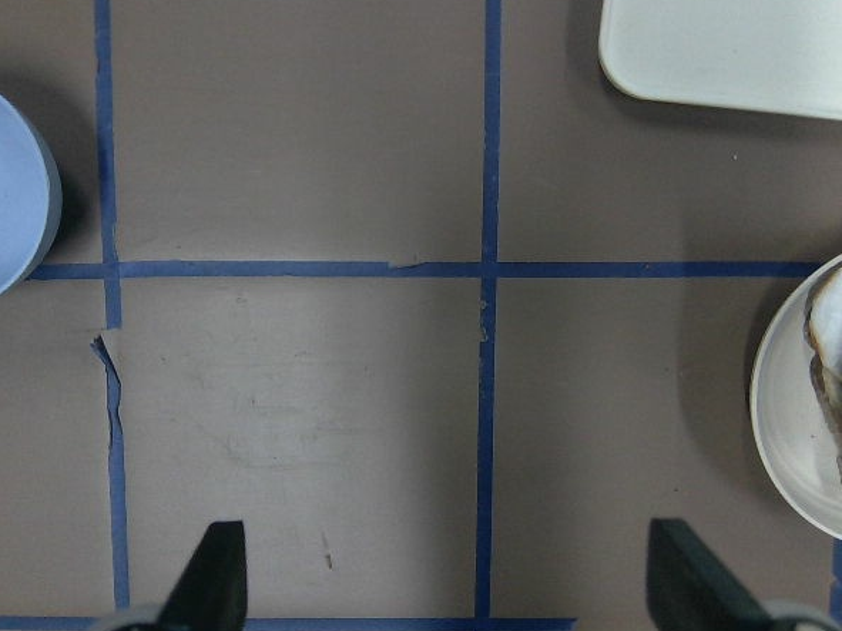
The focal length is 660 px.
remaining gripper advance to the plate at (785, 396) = 26 cm.
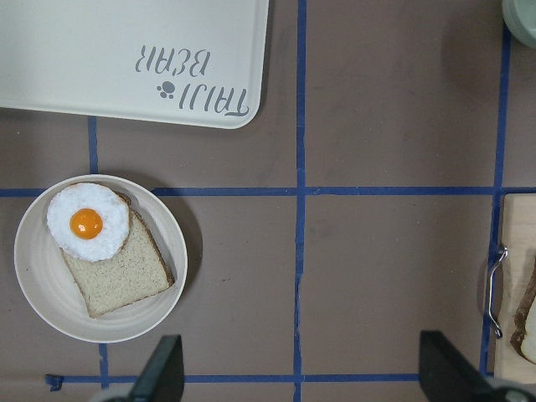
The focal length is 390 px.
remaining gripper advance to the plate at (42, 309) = 28 cm.
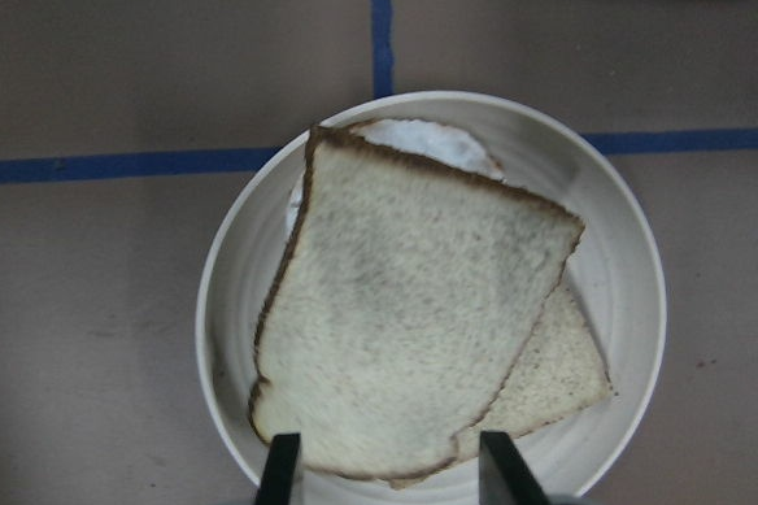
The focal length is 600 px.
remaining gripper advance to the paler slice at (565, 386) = 10 cm.
